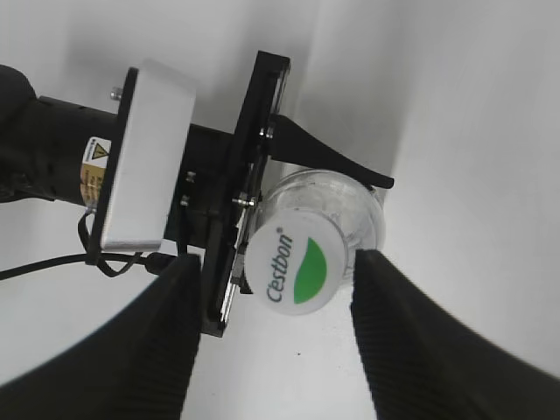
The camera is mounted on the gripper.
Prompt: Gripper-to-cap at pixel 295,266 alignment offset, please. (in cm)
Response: 0.5 to the right / 0.1 up

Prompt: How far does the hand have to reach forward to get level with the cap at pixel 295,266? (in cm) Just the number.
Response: 0.7

